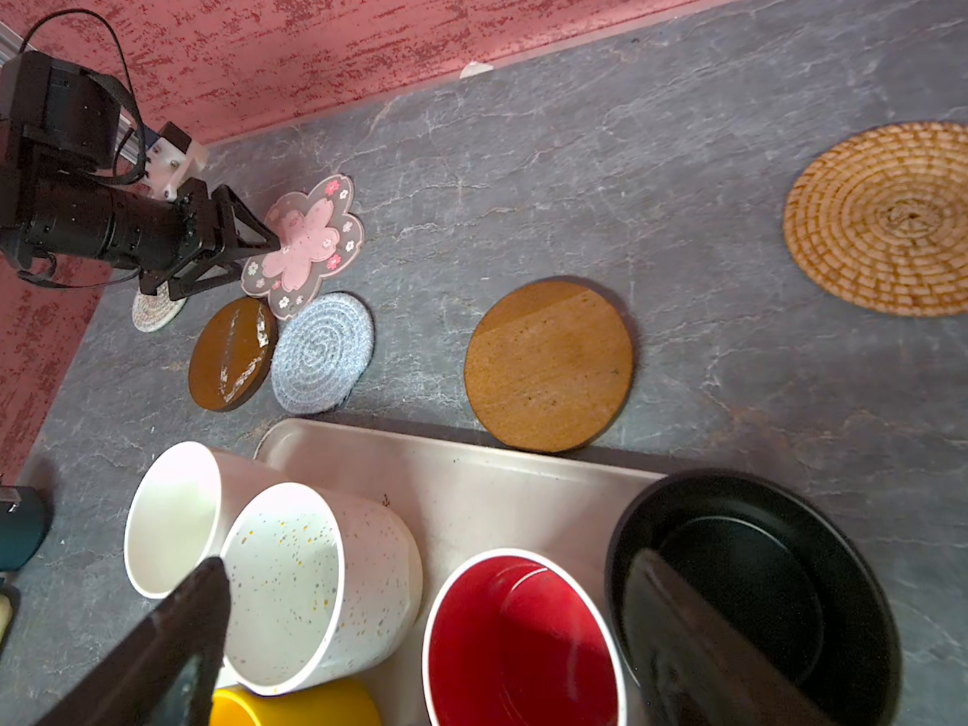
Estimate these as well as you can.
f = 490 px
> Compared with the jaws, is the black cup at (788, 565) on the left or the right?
right
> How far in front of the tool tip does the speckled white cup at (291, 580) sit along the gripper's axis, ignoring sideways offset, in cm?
14.5 centimetres
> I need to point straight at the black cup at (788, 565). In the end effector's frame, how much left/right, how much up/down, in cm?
right 16.7 centimetres / down 10.7 centimetres
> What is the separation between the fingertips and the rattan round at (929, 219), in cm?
31.9 centimetres
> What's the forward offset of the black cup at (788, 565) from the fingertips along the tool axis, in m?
0.089 metres
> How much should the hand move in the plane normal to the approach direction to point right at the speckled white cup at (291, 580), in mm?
left 84 millimetres / down 195 millimetres
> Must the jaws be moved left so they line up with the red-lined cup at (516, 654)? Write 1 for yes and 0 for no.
0
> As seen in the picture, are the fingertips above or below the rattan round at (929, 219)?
below
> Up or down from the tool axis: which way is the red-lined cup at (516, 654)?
down
